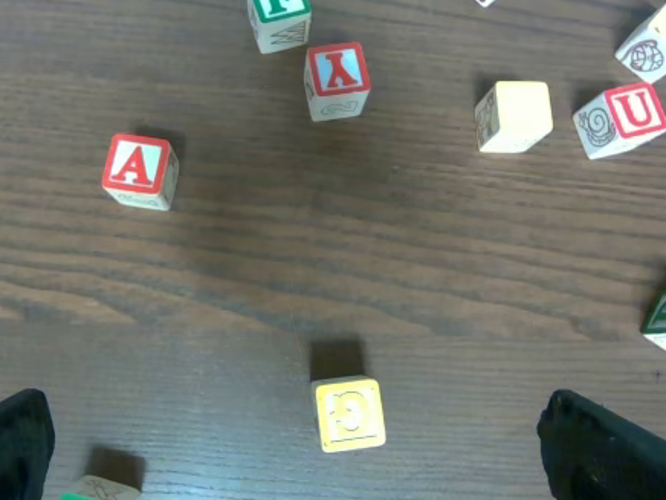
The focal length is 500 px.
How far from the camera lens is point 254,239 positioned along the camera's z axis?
0.274m

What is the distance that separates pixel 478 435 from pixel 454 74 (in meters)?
0.209

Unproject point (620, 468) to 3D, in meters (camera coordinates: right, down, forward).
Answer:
(0.041, 0.031, 0.074)

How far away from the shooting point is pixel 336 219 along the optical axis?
28.2 cm

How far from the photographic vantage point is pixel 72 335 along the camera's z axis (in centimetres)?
25.1

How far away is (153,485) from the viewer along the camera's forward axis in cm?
24.3

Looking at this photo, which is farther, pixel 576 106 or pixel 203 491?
pixel 576 106

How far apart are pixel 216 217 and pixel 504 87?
173 mm

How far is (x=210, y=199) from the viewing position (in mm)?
275

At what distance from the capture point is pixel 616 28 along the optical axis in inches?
13.02

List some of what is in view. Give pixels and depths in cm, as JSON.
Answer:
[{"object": "yellow block", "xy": [349, 413], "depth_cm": 23.3}]

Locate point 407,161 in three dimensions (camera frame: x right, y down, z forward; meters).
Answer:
(0.042, -0.052, 0.294)

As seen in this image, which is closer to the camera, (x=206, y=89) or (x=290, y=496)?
(x=290, y=496)

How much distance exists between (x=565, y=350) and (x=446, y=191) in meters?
0.109

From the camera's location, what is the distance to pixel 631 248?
302 mm

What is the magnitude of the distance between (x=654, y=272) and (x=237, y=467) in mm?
258

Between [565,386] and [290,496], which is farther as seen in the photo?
[565,386]

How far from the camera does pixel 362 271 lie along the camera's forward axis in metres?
0.278
